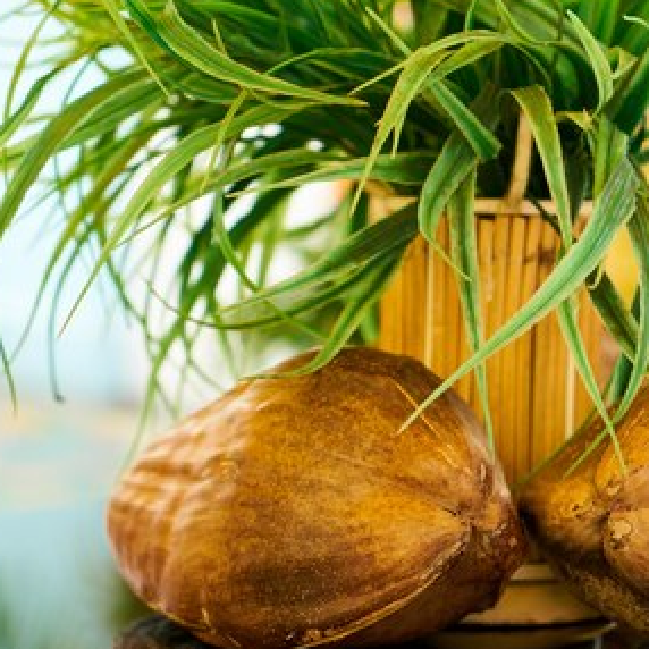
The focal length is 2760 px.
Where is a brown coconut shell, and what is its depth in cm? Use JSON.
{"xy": [316, 513], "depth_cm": 136.5}
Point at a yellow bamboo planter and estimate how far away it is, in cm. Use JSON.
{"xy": [513, 395], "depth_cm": 152.2}
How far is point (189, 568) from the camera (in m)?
1.40
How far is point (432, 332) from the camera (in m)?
1.53
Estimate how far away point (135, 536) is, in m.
1.45
